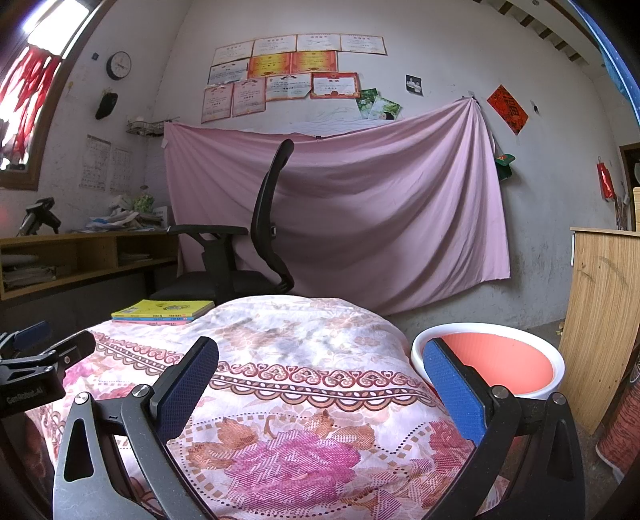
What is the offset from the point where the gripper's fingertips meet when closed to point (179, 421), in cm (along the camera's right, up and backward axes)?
(-5.0, -1.8, 6.5)

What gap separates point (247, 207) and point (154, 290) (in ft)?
2.61

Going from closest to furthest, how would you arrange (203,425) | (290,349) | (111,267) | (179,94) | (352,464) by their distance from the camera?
(352,464) < (203,425) < (290,349) < (111,267) < (179,94)

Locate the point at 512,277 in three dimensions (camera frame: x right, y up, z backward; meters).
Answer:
(1.249, -0.064, -1.211)

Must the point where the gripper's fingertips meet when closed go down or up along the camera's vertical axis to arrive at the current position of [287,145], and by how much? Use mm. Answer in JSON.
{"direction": "up", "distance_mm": 431}

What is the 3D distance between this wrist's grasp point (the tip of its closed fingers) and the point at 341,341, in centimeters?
20.5

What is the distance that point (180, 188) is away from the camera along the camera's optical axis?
1100 millimetres

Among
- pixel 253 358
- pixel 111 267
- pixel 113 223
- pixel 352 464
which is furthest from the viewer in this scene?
pixel 113 223

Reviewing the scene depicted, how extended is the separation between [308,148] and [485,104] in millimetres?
1281

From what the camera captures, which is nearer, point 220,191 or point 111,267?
point 111,267

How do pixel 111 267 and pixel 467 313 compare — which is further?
pixel 467 313

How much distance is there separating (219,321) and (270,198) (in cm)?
45.2

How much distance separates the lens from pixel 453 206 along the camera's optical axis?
1115 millimetres

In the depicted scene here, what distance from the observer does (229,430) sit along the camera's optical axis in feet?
0.48

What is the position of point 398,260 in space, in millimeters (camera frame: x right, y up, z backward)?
(405, 32, -1178)

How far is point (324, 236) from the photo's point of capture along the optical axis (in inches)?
45.32

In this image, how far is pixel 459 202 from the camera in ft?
3.68

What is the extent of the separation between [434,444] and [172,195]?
1366 mm

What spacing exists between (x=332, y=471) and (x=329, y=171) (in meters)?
1.17

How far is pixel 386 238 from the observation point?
1.18 m

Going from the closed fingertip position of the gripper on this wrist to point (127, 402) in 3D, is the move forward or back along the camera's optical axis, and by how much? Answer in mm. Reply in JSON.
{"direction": "back", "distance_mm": 76}

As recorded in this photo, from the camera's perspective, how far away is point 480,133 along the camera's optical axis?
3.496 feet

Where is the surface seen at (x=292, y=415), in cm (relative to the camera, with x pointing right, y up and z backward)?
(-2.0, -12.0, -17.2)

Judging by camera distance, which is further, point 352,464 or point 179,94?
point 179,94

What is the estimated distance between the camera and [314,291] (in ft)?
3.94

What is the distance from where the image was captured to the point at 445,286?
118.0 centimetres

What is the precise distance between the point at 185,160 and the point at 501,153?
188.3 cm
